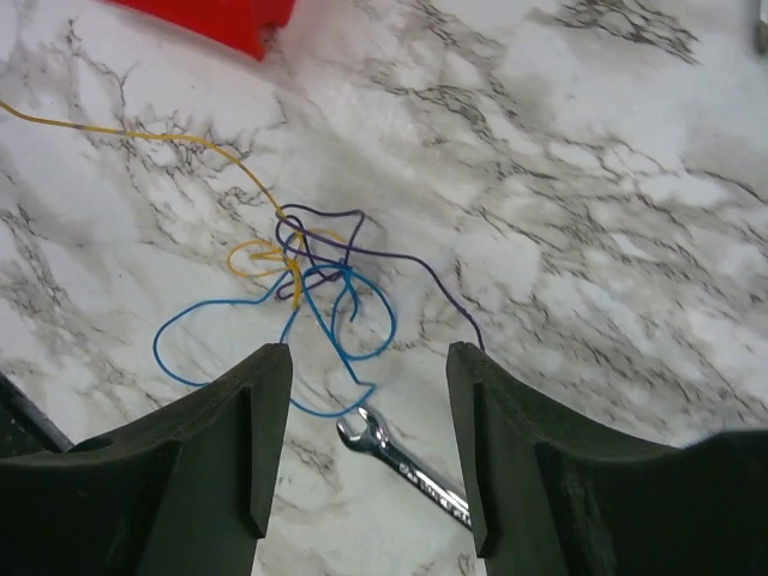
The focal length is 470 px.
Would a move to the left bring the gripper in line with the wrench at (402, 462)? Yes or no?
no
